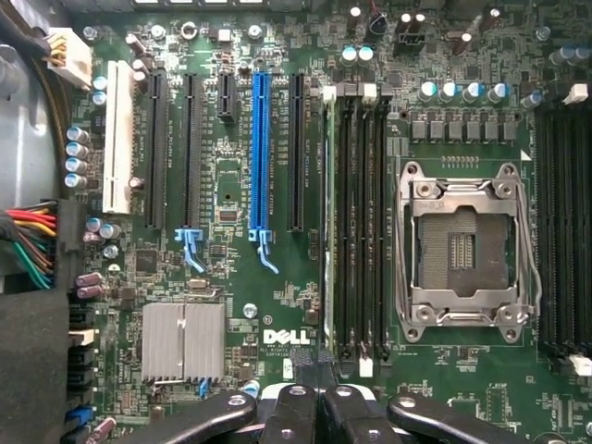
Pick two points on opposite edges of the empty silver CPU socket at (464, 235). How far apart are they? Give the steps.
Actual span ~ 8.4 cm
Edges: (464, 179), (464, 326)
Span in the image = 326 - 179 = 147 px
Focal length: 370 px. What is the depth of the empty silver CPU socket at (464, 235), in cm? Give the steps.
Depth = focal length * actual span / span in the image = 370 * 8.4 / 147 = 21.1 cm
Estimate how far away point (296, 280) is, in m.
0.213
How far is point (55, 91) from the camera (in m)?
0.209
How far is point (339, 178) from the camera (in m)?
0.214
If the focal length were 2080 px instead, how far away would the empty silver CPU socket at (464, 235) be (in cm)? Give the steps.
Depth = focal length * actual span / span in the image = 2080 * 8.4 / 147 = 118.9 cm
